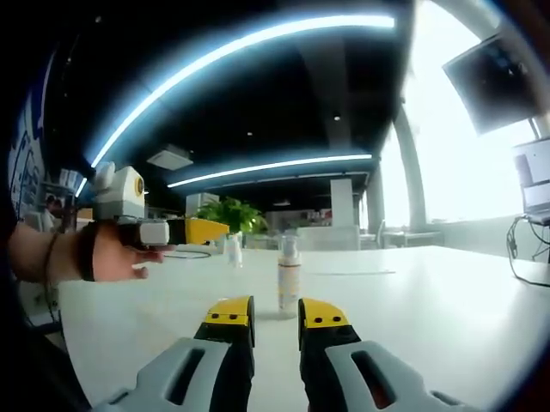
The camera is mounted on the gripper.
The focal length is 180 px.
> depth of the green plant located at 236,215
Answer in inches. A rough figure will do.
About 37 inches.
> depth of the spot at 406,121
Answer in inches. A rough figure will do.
About 76 inches.
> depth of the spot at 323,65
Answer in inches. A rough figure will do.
About 66 inches.
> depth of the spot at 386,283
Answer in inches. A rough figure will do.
About 14 inches.
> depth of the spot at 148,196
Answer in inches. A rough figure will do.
About 181 inches.
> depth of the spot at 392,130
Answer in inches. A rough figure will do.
About 105 inches.
